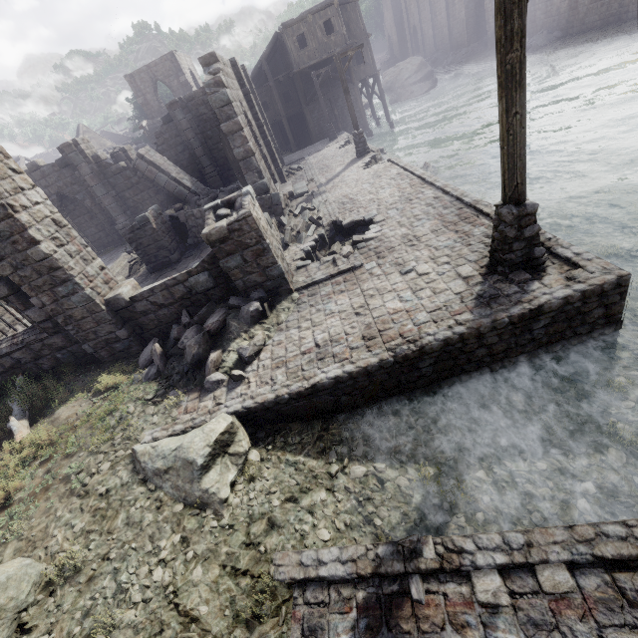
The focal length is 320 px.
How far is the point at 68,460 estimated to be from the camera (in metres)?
6.30

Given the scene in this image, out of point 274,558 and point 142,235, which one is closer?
point 274,558

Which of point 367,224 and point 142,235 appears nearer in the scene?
point 367,224

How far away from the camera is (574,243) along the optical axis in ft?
29.1

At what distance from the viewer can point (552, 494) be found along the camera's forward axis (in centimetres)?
450

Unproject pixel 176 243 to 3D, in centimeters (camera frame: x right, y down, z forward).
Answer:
(-594, -315, 1334)

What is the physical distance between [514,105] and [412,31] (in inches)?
2704

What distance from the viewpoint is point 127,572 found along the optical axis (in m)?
4.32

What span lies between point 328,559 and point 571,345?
5.45m

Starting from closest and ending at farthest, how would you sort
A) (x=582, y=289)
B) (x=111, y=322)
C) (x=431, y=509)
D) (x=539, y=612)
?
(x=539, y=612), (x=431, y=509), (x=582, y=289), (x=111, y=322)

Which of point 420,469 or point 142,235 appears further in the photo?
point 142,235

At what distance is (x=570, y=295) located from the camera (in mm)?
5152

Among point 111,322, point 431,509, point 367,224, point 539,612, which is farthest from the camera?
point 367,224

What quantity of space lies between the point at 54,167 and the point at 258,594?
2446 centimetres

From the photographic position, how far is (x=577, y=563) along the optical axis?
3307 mm

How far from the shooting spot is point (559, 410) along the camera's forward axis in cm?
541

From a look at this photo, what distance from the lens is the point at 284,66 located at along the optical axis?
32000 millimetres

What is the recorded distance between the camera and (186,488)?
5.04 m

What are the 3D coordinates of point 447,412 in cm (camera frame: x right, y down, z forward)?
(235, 171, 586)

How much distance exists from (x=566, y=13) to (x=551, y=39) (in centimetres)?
192

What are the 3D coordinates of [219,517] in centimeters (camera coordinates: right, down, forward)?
(-148, 297, 477)

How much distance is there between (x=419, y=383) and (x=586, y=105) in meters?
21.7

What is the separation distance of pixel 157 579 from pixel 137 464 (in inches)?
82.6
